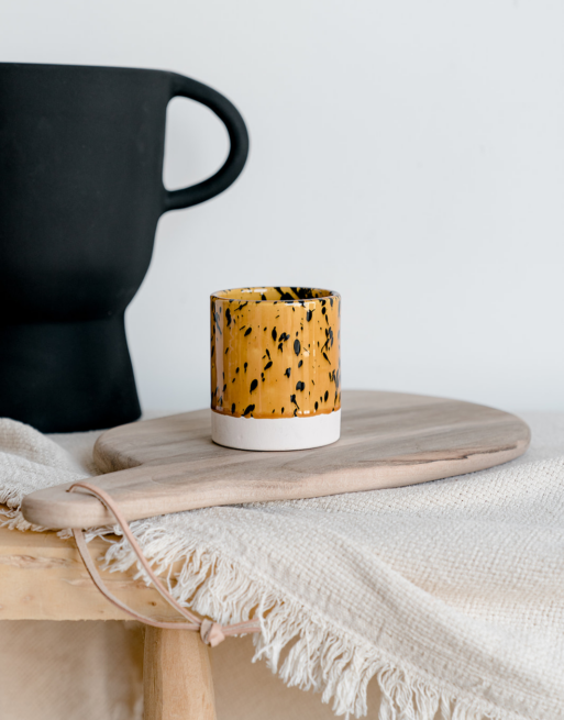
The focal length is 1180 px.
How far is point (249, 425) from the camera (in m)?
0.722
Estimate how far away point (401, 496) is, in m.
0.688
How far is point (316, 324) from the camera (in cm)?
71.8
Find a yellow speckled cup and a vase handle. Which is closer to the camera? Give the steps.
Yellow speckled cup: pixel (275, 367), depth ~ 71.3 cm
Vase handle: pixel (234, 144), depth ~ 90.3 cm
Depths: 71.3 < 90.3
Closer: yellow speckled cup
